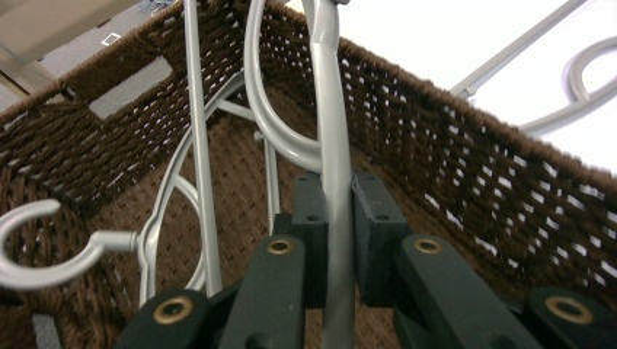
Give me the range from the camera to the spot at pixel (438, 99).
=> 17.1 cm.
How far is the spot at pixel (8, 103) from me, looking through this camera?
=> 125.1 cm.
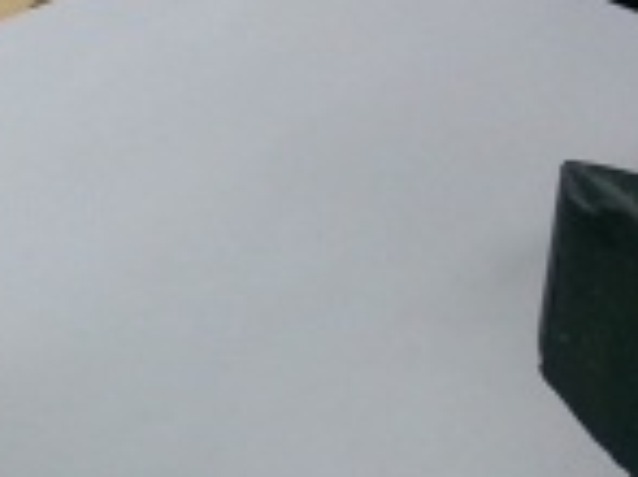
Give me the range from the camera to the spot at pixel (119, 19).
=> 54.4 cm.
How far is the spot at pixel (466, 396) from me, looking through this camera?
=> 37.1 cm.
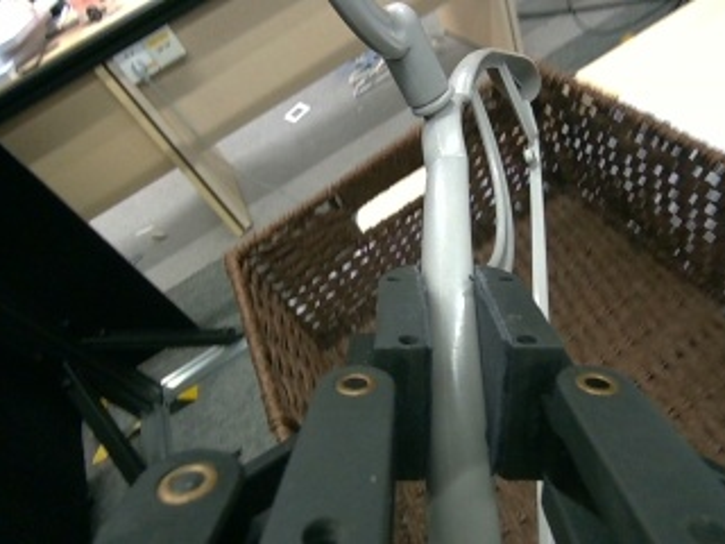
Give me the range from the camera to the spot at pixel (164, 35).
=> 135.9 cm.
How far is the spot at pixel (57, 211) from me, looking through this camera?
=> 103.4 cm.
